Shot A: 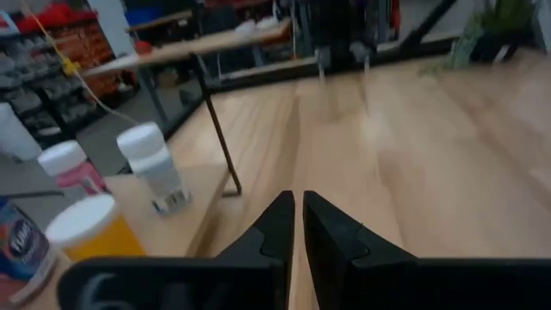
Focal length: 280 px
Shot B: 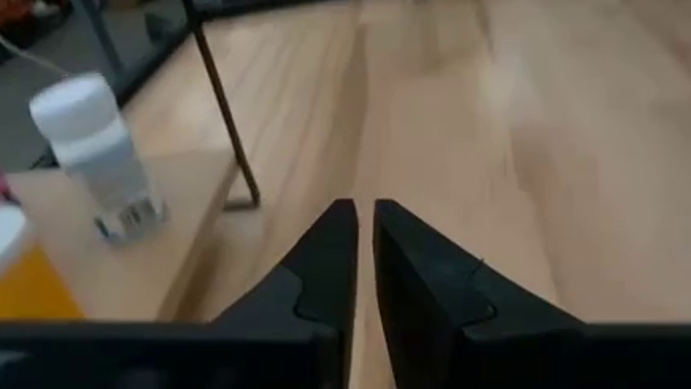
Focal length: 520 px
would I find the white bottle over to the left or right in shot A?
left
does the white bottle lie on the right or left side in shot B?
left
